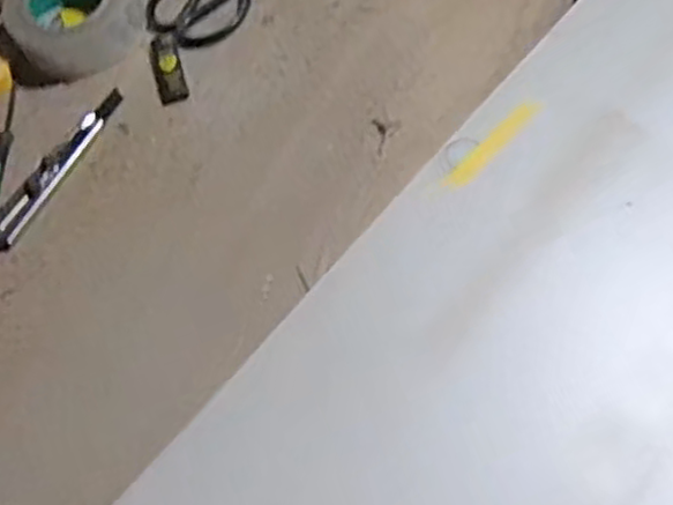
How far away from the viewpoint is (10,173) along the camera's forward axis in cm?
71.7

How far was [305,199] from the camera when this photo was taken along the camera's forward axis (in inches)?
26.71

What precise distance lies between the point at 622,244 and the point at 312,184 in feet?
0.845

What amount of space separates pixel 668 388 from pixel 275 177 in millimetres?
356

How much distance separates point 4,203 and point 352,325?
1.079 ft

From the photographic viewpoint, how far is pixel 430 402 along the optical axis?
1.881ft

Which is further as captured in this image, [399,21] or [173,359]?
[399,21]

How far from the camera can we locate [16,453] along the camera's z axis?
59.0 centimetres

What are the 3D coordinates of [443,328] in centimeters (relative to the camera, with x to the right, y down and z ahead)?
(7.9, 5.6, 59.4)

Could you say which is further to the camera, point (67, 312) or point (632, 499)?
point (67, 312)

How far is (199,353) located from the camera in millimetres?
630

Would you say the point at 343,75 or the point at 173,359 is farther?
the point at 343,75

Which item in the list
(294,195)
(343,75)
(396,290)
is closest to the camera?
(396,290)

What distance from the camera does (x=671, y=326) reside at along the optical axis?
59.2 cm

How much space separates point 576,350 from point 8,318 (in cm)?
44.1

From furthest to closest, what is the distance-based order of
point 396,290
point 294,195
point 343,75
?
point 343,75
point 294,195
point 396,290

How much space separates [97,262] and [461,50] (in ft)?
1.247

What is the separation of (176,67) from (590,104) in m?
0.381

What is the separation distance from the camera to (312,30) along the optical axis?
0.788 m

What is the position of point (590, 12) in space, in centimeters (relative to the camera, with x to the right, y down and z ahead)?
(23.2, -22.0, 73.0)

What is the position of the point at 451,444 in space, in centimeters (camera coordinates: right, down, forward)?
(8.1, 13.4, 56.1)

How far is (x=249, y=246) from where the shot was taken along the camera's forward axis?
26.27 inches

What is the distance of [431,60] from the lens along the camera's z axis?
0.751 meters
